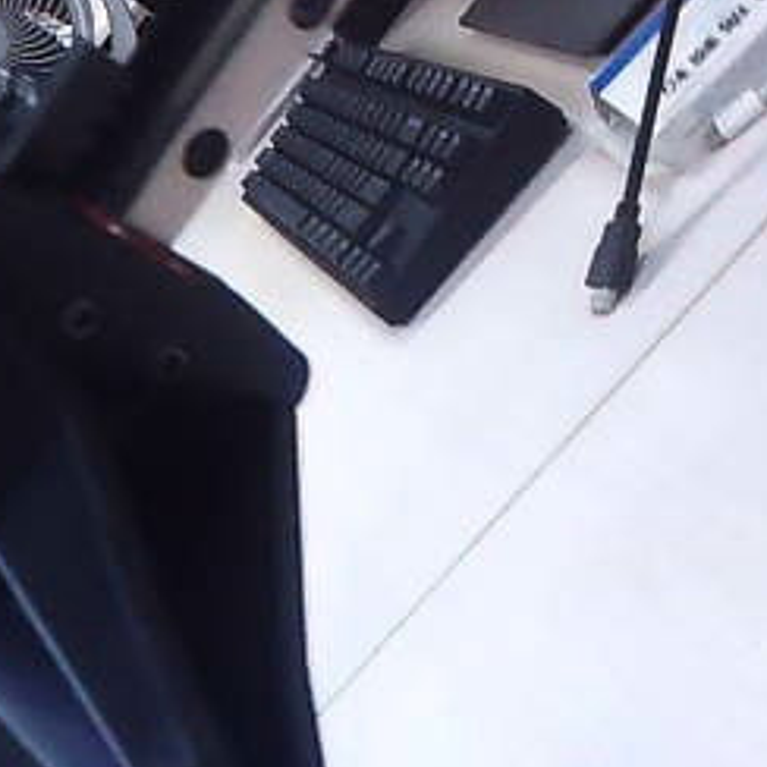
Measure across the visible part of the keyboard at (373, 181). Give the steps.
Actual span ≈ 13.8 cm
Endpoints: (312, 257), (463, 72)
Span in the image = √((463 - 312)² + (257 - 72)²) = 239 px
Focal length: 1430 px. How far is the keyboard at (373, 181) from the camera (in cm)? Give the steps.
Depth = focal length × actual span / span in the image = 1430 × 13.8 / 239 = 82.6 cm
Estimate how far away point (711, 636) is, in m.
0.460
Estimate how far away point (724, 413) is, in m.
0.519
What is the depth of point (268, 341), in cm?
18.2
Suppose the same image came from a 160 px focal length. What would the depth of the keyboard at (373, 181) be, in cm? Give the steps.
Depth = focal length × actual span / span in the image = 160 × 13.8 / 239 = 9.2 cm
